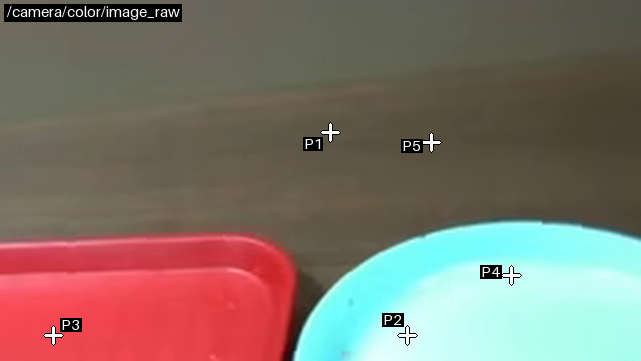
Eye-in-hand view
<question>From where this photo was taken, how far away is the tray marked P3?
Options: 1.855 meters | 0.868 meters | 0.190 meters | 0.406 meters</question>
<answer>0.406 meters</answer>
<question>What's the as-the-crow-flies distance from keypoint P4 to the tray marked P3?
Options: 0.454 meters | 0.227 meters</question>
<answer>0.227 meters</answer>
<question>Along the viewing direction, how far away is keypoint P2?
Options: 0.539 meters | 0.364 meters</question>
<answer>0.364 meters</answer>
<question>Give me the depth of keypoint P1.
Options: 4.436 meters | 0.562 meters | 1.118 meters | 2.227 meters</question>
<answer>0.562 meters</answer>
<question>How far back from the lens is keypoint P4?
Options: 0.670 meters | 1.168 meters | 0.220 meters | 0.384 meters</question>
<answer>0.384 meters</answer>
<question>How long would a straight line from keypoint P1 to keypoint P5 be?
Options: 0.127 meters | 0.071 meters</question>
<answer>0.071 meters</answer>
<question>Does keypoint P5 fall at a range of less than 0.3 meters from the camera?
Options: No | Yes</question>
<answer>No</answer>
